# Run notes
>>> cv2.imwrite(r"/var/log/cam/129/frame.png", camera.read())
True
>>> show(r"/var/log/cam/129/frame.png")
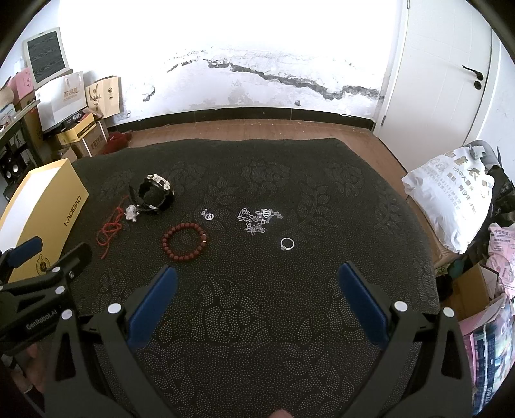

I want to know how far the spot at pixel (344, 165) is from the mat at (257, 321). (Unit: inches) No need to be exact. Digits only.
14
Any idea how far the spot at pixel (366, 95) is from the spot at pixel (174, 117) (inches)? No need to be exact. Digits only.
65
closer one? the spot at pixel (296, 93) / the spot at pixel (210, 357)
spot at pixel (210, 357)
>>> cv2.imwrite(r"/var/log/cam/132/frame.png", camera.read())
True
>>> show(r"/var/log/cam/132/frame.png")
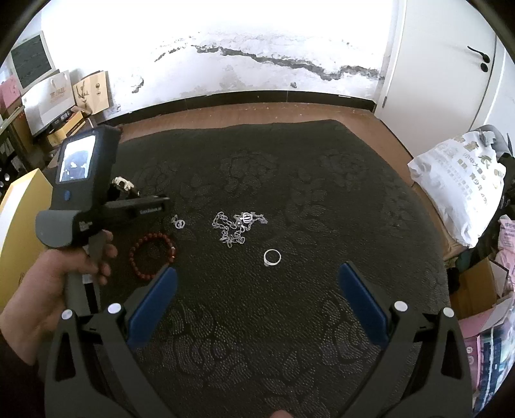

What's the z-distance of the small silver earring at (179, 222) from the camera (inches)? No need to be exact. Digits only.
10
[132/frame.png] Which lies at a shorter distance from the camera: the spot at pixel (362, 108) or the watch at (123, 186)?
watch at (123, 186)
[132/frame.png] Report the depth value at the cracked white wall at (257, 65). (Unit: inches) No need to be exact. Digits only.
44
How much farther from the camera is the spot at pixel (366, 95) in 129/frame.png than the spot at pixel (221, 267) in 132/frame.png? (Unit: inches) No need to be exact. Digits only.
44
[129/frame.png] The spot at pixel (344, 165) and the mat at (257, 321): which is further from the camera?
spot at pixel (344, 165)
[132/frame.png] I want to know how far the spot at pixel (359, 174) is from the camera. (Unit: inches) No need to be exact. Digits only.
12
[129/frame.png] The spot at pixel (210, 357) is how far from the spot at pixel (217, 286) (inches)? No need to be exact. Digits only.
4
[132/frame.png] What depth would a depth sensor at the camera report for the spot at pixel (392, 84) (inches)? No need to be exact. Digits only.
41
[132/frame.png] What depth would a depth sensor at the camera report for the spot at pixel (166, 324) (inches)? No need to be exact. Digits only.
7
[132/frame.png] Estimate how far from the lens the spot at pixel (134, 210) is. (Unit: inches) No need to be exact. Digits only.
7
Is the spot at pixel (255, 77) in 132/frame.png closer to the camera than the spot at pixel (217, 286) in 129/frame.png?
no
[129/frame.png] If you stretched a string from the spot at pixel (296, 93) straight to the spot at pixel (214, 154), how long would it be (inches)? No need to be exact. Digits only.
51
